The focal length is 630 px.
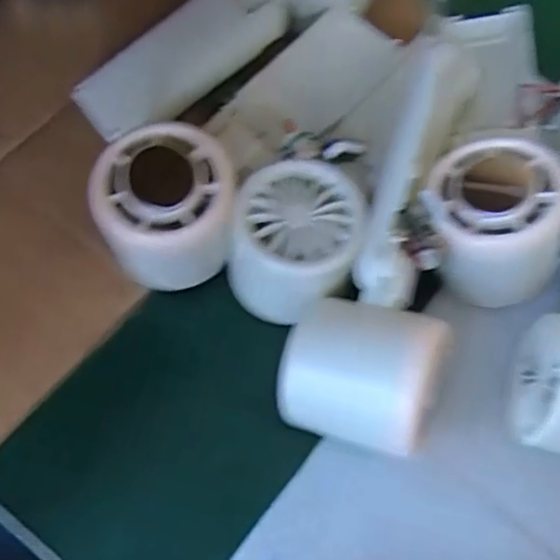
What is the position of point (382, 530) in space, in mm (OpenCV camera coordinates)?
(42, 102, 253)

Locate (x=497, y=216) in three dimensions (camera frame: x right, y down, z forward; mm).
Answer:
(86, -25, 251)

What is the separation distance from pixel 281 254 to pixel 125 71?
0.13m

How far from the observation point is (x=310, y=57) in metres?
0.30

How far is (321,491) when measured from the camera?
0.853 ft

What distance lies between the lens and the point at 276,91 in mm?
297

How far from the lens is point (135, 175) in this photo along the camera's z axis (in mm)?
247

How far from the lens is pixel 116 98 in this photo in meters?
0.30

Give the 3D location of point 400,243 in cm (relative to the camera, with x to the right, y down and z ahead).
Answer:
(4.8, -1.4, 25.2)

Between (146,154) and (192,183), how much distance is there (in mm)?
22

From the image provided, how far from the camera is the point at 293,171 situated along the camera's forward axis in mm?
263

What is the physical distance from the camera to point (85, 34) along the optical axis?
0.34 meters

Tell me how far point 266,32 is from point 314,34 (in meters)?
0.02

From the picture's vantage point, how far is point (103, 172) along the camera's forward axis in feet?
0.82

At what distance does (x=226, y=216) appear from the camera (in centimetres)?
25.0

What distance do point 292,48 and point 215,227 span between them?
0.357 ft
